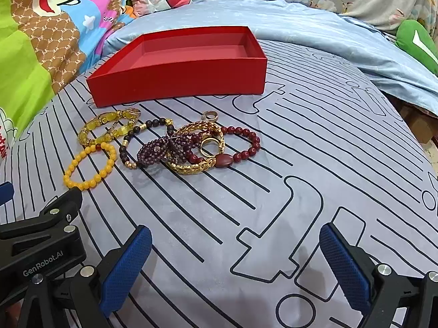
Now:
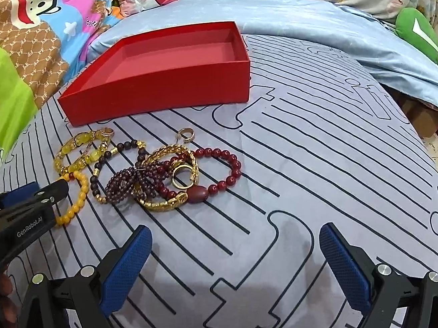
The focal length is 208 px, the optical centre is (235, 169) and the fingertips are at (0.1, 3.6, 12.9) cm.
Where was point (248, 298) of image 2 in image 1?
[270, 246]
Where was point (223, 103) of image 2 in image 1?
[241, 94]
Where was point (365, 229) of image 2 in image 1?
[367, 197]
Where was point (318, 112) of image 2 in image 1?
[323, 106]
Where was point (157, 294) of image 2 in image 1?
[185, 243]
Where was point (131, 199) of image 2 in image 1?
[160, 165]
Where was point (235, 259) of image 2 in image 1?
[258, 212]
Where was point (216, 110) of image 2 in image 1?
[235, 98]
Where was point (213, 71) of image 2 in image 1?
[234, 65]
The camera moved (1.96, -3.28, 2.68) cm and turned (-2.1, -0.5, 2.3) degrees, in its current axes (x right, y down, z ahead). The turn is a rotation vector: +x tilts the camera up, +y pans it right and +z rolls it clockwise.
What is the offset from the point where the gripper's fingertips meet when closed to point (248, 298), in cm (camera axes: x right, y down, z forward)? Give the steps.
Match in image 1: (270, 246)
Lens distortion: too large to triangulate
Estimated depth ≈ 11.0 cm
Right of the camera ≈ 0.8 cm
Down from the camera ≈ 7.9 cm
From the fingertips = (right, down, depth) - fingertips = (0.8, 7.9, 11.0) - (0.1, 3.6, 12.9) = (0.7, 4.3, -1.9) cm
Between the fingers? no
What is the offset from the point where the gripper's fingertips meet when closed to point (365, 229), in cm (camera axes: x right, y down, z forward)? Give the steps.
Match in image 1: (367, 197)
Lens distortion: too large to triangulate
Estimated depth ≈ 13.3 cm
Right of the camera ≈ 10.1 cm
Down from the camera ≈ 4.6 cm
From the fingertips = (right, down, depth) - fingertips = (10.1, 4.6, 13.3) - (0.1, 3.6, 12.9) = (10.0, 1.0, 0.4) cm
Between the fingers? no
